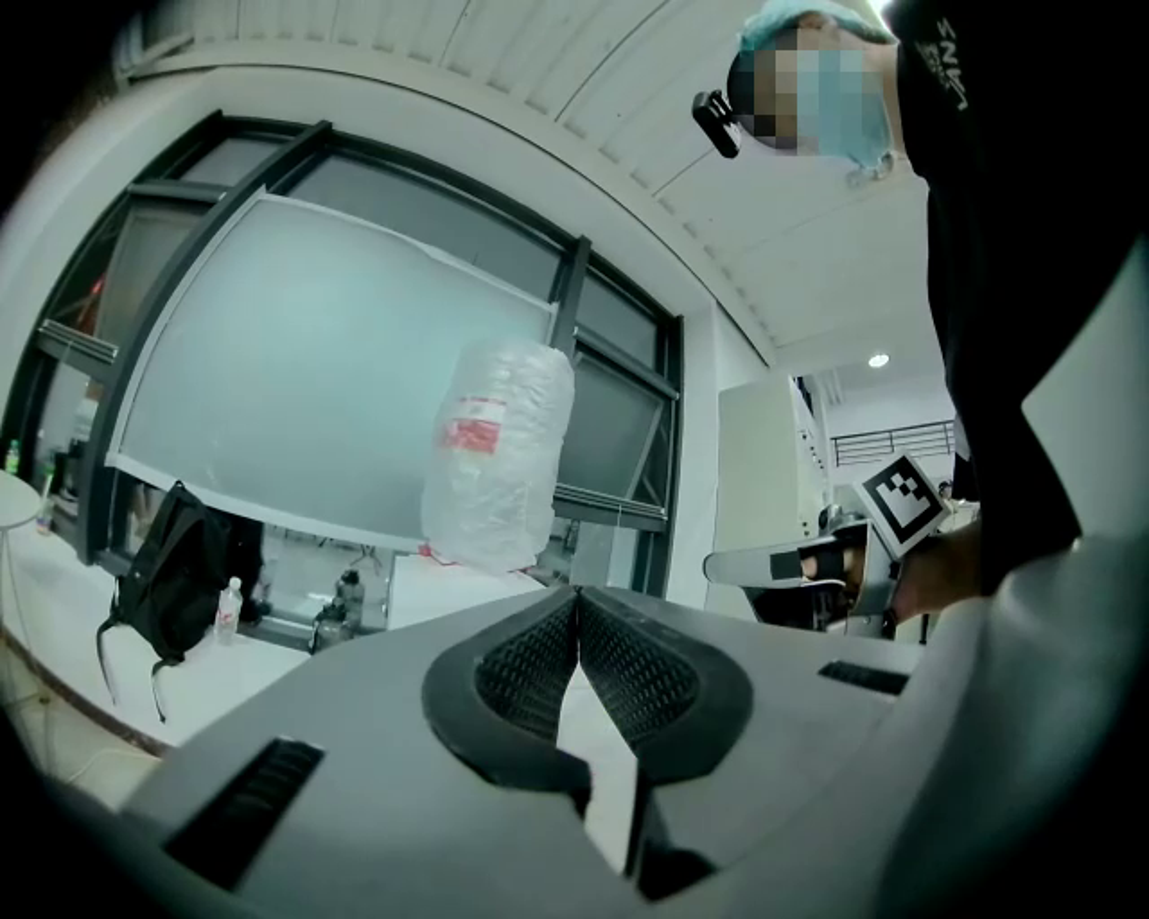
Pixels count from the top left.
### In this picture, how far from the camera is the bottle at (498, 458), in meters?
roughly 0.472 meters

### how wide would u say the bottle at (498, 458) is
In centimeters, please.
roughly 25.6 centimeters

